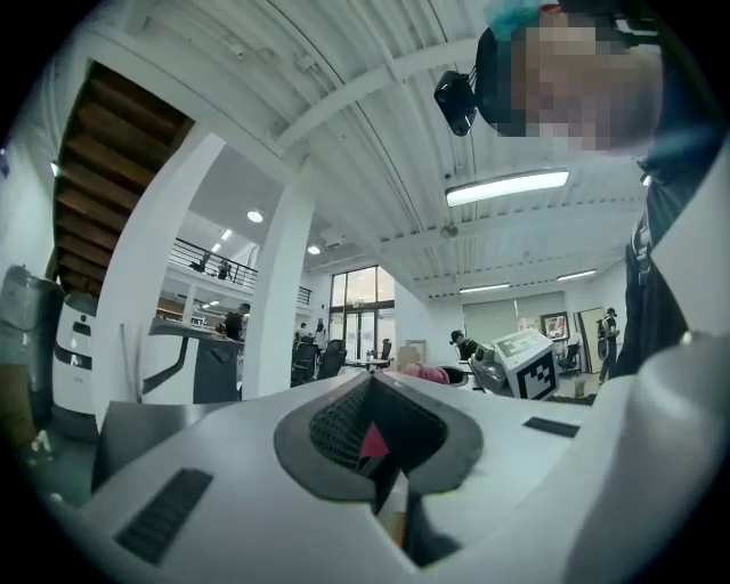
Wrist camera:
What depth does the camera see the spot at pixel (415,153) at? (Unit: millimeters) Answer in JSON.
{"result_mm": 1285}
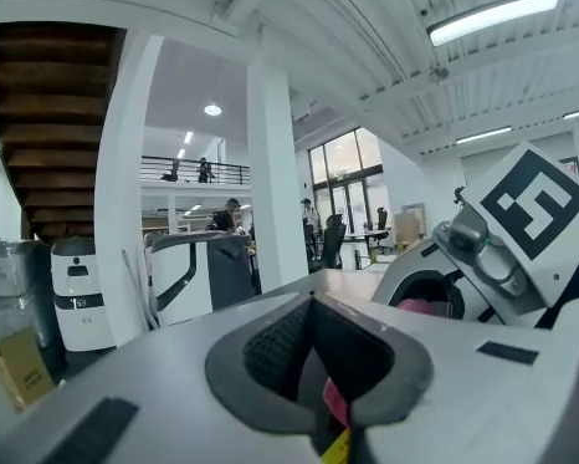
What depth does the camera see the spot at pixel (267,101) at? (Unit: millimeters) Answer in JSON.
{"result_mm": 1014}
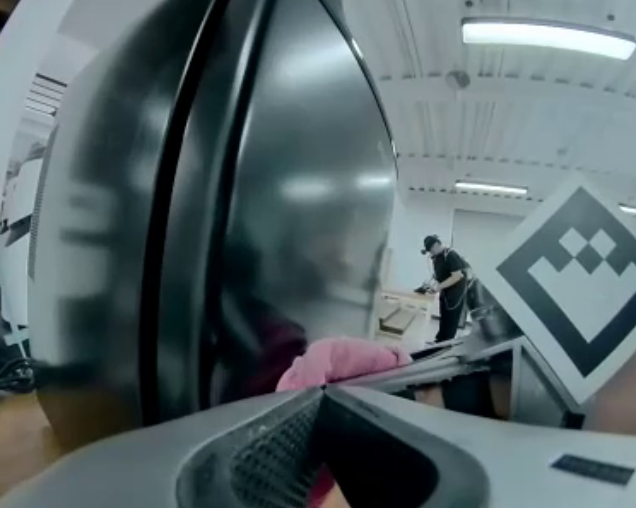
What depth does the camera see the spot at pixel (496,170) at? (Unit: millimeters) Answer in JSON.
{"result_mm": 3606}
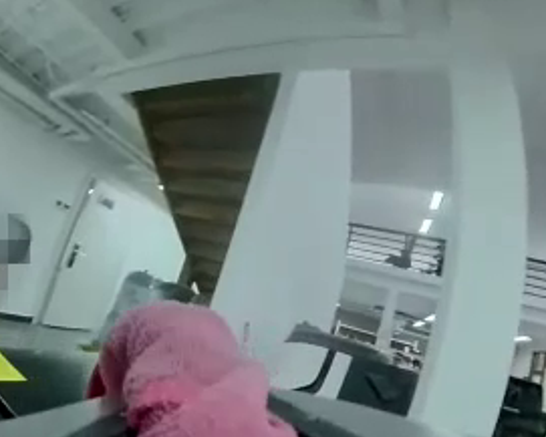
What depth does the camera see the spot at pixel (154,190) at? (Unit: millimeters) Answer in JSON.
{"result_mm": 4435}
